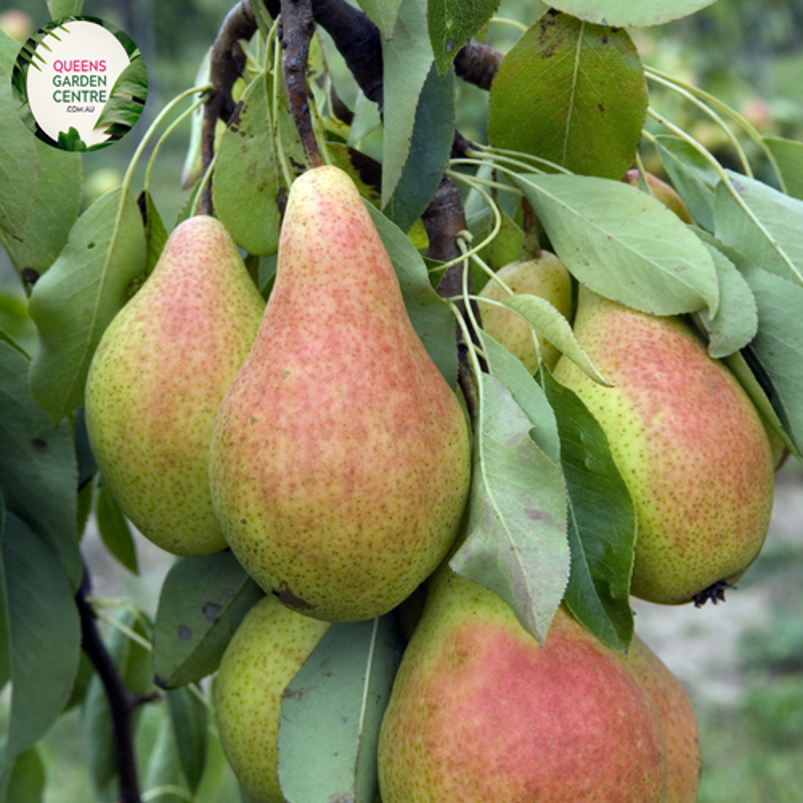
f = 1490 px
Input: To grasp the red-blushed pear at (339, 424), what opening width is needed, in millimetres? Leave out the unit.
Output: 61
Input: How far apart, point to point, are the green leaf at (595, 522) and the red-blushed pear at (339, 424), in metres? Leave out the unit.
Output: 0.079
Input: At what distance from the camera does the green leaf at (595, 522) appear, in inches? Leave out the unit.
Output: 15.5
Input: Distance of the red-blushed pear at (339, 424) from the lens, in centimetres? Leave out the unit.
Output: 36.0
